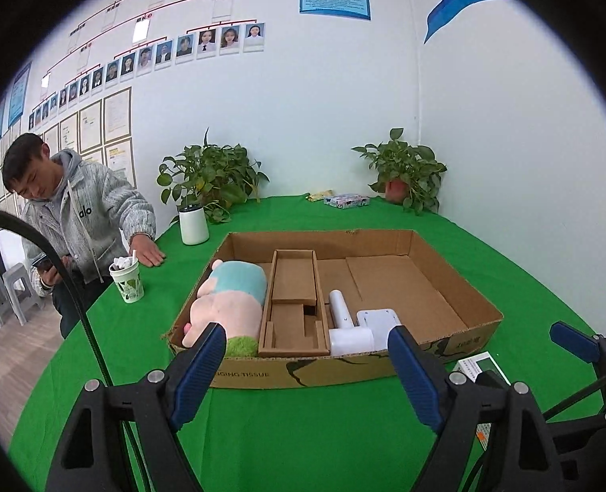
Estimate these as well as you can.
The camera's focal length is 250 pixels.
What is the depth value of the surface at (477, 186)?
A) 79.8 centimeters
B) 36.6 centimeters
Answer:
A) 79.8 centimeters
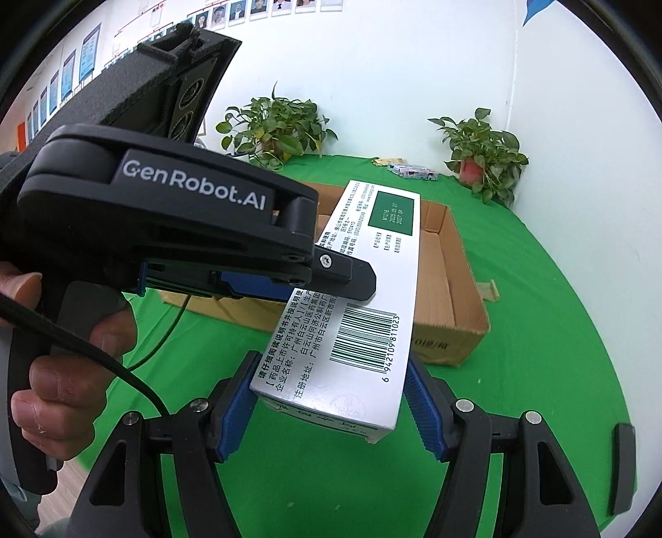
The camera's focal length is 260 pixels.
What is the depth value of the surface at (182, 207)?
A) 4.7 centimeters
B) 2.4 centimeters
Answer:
A) 4.7 centimeters
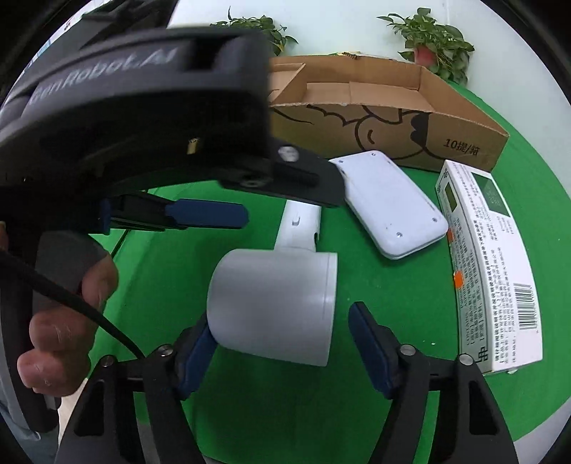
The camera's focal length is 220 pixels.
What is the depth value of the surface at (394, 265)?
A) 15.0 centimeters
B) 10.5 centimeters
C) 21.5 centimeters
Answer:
A) 15.0 centimeters
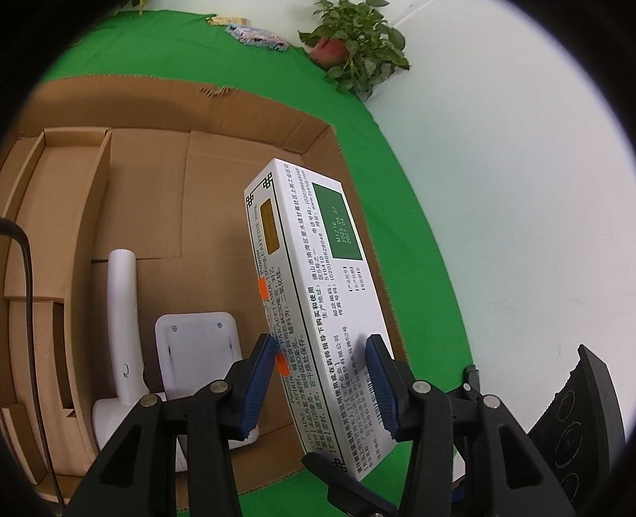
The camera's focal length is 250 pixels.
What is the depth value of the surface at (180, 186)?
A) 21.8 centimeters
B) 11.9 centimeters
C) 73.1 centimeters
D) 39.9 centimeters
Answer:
A) 21.8 centimeters
